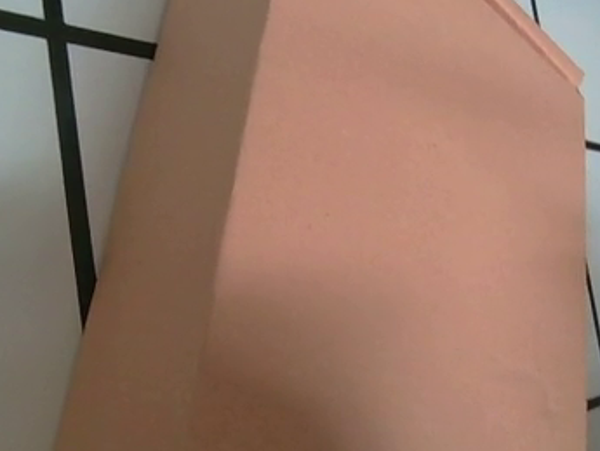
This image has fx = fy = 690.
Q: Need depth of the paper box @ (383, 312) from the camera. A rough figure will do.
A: I'd say 12 centimetres.
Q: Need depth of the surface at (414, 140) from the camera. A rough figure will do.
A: I'd say 13 centimetres.
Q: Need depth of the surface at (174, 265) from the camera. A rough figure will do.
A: I'd say 11 centimetres.
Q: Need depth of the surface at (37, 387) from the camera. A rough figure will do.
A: I'd say 11 centimetres.
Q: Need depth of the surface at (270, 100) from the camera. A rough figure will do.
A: I'd say 11 centimetres.
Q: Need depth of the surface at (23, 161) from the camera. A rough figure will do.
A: I'd say 12 centimetres.
